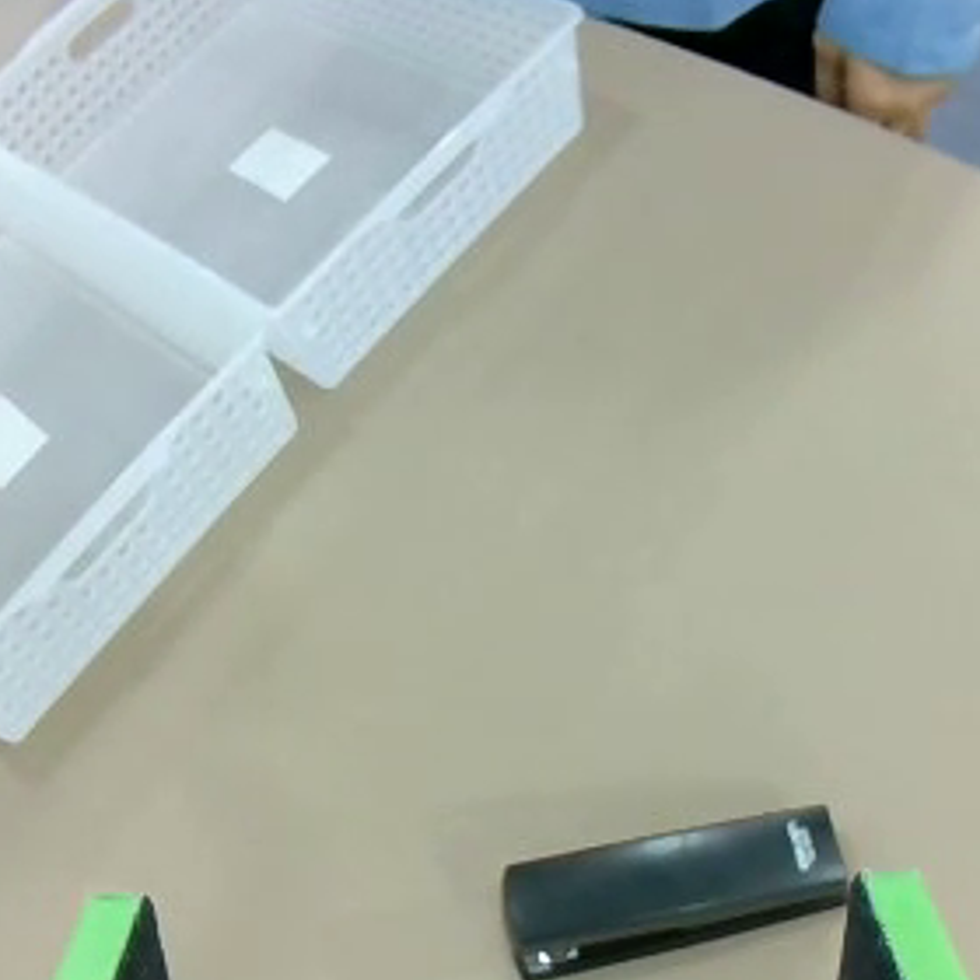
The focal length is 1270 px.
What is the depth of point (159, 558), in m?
0.540
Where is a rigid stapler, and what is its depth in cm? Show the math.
Pixel: (680, 890)
Edge pixels: (504, 929), (836, 846)
Size in pixels = sqrt((836 - 504)^2 + (929 - 846)^2) = 342 px
Real size ≈ 11.4 cm
Distance from the camera = focal length * real size / size in pixels = 1270 * 11.4 / 342 = 42.3 cm
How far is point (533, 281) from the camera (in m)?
0.580
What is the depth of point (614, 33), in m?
0.645
